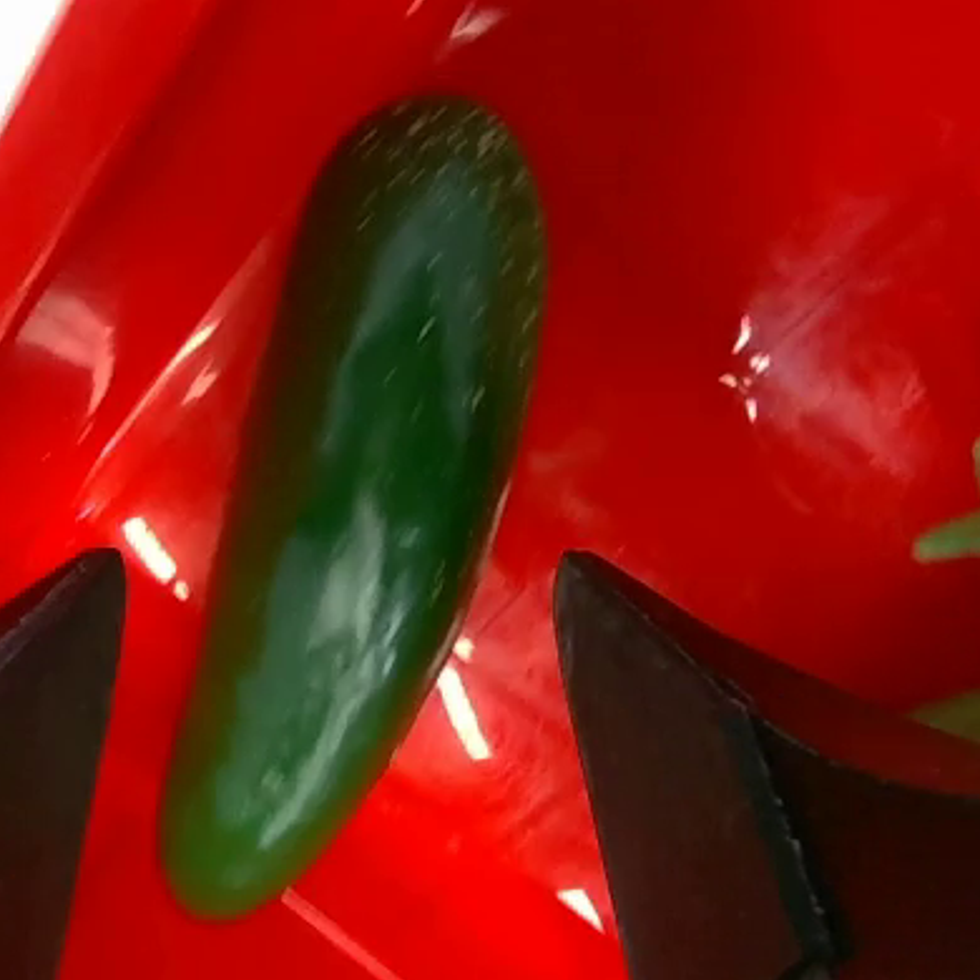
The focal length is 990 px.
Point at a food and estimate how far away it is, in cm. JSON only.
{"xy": [375, 516], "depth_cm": 14.8}
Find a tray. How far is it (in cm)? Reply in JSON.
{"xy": [740, 86], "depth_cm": 15.0}
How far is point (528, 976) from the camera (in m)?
0.226
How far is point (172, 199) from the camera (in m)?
0.136
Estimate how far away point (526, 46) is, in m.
0.154
